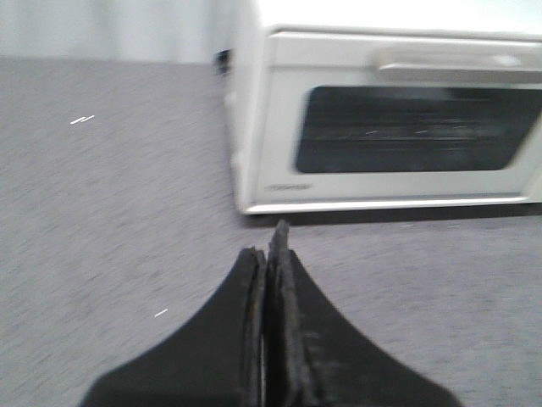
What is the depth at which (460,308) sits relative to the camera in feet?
1.180

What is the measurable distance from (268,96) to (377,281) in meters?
0.192

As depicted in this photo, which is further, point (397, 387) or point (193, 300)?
point (193, 300)

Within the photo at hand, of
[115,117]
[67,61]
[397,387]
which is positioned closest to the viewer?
[397,387]

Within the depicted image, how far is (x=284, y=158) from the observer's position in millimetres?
361

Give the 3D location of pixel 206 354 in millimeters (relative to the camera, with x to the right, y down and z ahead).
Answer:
(-10, 27, 66)

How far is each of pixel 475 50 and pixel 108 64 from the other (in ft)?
1.760

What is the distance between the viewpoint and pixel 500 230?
0.444m

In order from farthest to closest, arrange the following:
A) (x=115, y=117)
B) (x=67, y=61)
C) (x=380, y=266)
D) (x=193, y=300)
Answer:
(x=67, y=61) → (x=115, y=117) → (x=380, y=266) → (x=193, y=300)

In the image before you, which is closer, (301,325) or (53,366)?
(301,325)

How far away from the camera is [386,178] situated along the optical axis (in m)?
0.392

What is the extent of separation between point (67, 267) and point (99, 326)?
68mm

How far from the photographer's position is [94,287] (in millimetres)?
344

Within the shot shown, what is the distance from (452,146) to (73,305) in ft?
1.142

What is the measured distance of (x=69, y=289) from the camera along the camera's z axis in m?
0.340

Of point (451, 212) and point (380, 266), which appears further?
point (451, 212)

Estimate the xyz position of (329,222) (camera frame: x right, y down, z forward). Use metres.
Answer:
(0.060, 0.039, 0.429)

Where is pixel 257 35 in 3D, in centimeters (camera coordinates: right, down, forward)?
(-1.0, -10.7, 29.8)

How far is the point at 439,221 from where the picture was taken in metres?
0.445

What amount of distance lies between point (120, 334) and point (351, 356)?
29.1 cm

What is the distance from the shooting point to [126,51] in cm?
65.9

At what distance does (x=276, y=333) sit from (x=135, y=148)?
44.3 cm

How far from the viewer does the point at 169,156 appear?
1.612ft
